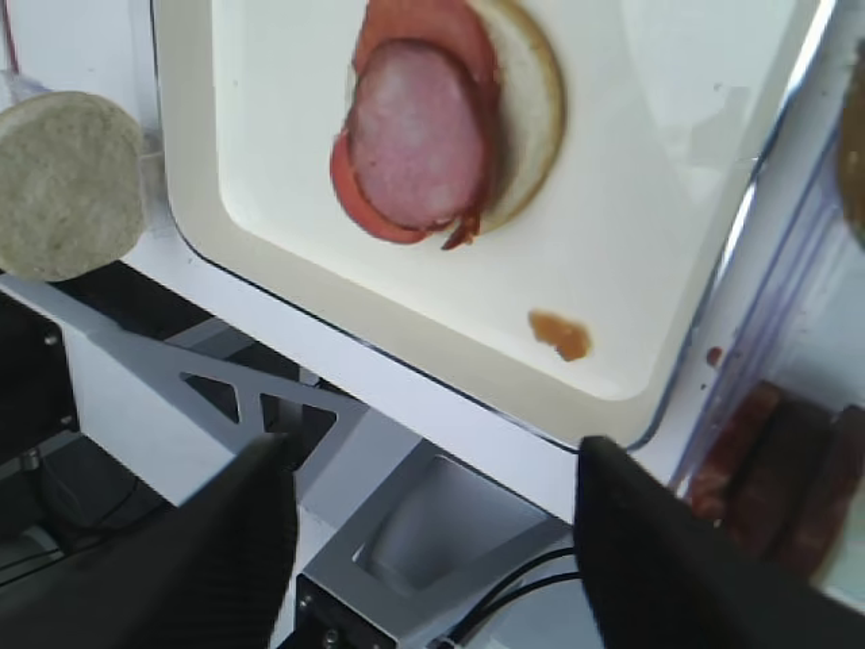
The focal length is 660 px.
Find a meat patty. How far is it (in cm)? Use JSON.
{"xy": [419, 141], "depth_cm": 21.4}
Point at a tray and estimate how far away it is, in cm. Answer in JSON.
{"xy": [614, 250], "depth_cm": 22.8}
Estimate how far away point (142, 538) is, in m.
0.084
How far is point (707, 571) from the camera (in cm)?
7.6
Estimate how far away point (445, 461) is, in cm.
55.1
